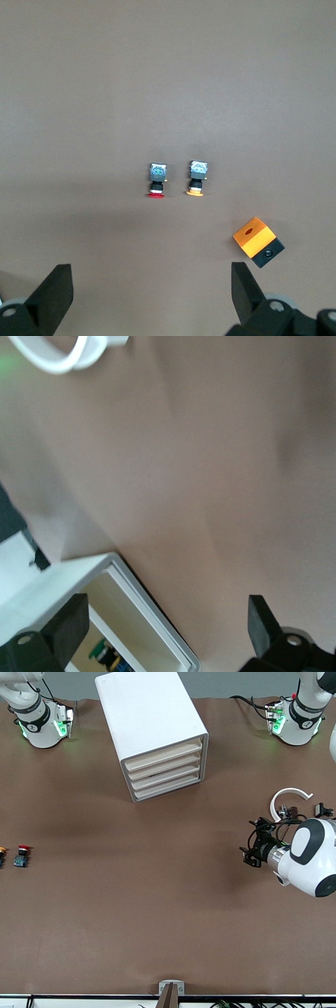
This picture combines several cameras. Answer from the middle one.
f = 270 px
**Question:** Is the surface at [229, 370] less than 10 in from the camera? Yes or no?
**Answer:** Yes.

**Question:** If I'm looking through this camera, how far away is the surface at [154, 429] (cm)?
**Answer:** The depth is 24.7 cm.

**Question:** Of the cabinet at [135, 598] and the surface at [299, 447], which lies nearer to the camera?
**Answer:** the surface at [299, 447]

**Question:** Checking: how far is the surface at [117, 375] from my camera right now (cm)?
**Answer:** Depth: 24.1 cm.

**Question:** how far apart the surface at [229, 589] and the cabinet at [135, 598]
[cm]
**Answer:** 20.4 cm or so.

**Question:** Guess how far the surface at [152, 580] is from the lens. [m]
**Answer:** About 0.435 m.

